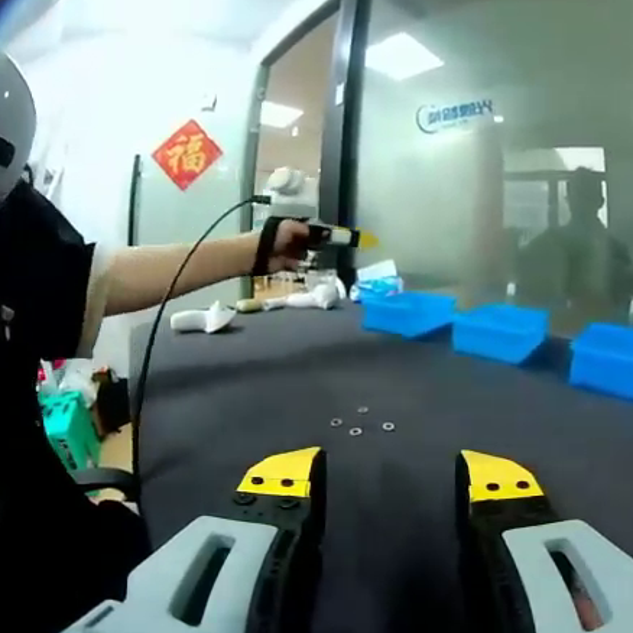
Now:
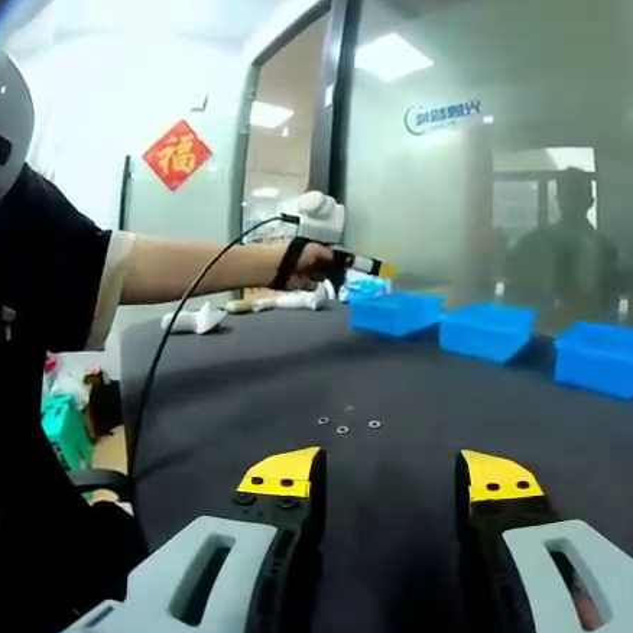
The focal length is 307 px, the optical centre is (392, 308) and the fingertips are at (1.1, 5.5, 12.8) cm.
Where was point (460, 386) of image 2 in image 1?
[473, 388]
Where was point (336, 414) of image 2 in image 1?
[348, 415]
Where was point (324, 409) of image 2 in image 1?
[336, 410]
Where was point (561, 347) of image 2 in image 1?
[577, 349]
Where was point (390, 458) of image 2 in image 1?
[393, 459]
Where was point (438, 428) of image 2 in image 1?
[449, 430]
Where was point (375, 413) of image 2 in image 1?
[388, 415]
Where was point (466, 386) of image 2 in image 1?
[479, 388]
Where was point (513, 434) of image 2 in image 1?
[523, 435]
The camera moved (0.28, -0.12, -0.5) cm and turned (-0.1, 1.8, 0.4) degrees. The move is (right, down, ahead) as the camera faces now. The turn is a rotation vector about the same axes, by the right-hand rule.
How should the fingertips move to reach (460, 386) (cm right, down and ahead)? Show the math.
In image 1: (473, 388)
Lens distortion: small
Corrected for the turn = (473, 388) rotated by (0.1, -1.8, -0.4) degrees = (463, 386)
Disparity in x = 463 − 460 = 3 px, too small to triangulate
Estimated depth ≈ 33.0 cm
Right of the camera ≈ 7.6 cm
Down from the camera ≈ 8.7 cm
Offset = (right, down, depth) − fingertips = (7.6, 8.7, 33.0) − (1.1, 5.5, 12.8) = (6.5, 3.2, 20.2) cm
Between the fingers? no
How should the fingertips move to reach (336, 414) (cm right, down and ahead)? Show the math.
In image 1: (348, 415)
Lens distortion: small
Corrected for the turn = (348, 415) rotated by (0.1, -1.8, -0.4) degrees = (339, 415)
Disparity in x = 339 − 336 = 3 px, too small to triangulate
Estimated depth ≈ 26.7 cm
Right of the camera ≈ -5.2 cm
Down from the camera ≈ 9.7 cm
Offset = (right, down, depth) − fingertips = (-5.2, 9.7, 26.7) − (1.1, 5.5, 12.8) = (-6.3, 4.2, 13.9) cm
Between the fingers? no
